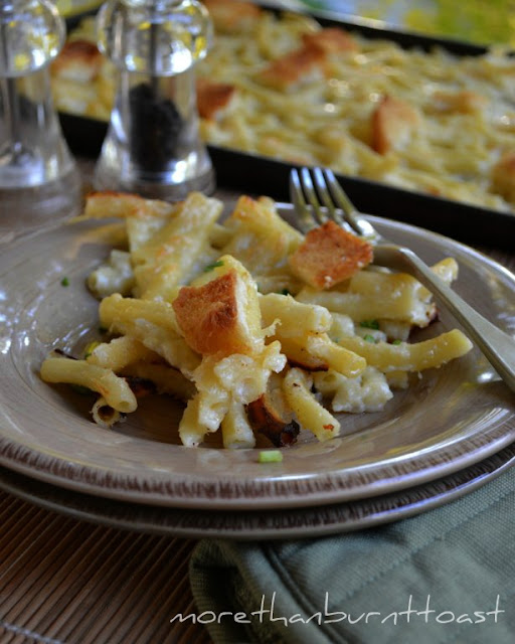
What is the distance between the camera and the baked macaroni and cheese @ (248, 322) (m)?
0.523 m
